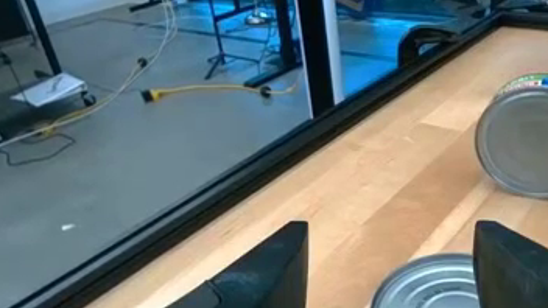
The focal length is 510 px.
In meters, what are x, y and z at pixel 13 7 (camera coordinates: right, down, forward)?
(-1.684, -0.965, 3.572)

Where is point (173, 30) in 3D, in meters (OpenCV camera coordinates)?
(-0.868, -1.100, 4.654)

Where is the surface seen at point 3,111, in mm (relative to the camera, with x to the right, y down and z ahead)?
(-1676, -270, 3442)

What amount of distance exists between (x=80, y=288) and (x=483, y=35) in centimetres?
59.8

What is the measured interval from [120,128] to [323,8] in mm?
1473

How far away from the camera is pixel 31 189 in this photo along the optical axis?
99.64 inches

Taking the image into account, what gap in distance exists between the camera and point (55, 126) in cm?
315.7

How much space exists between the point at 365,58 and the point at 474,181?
2.996 m

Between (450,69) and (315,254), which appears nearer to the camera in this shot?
(315,254)

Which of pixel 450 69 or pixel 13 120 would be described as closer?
pixel 450 69

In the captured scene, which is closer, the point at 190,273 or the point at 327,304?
the point at 327,304

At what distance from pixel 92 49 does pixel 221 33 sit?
1.096 metres

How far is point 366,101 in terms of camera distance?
0.517 m

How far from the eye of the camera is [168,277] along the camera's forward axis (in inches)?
13.65

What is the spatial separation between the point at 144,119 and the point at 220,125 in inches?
20.86

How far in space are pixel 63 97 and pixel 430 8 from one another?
263.6 cm

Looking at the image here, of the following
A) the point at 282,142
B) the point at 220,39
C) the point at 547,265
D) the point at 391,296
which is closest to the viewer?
the point at 547,265

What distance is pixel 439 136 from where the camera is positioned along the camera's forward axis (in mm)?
449

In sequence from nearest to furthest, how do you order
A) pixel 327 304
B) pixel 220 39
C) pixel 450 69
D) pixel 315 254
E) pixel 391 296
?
pixel 391 296
pixel 327 304
pixel 315 254
pixel 450 69
pixel 220 39

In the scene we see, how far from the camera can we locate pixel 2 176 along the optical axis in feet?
8.877

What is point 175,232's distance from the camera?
1.241ft

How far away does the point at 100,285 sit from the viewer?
0.348 m

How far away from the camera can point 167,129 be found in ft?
9.492
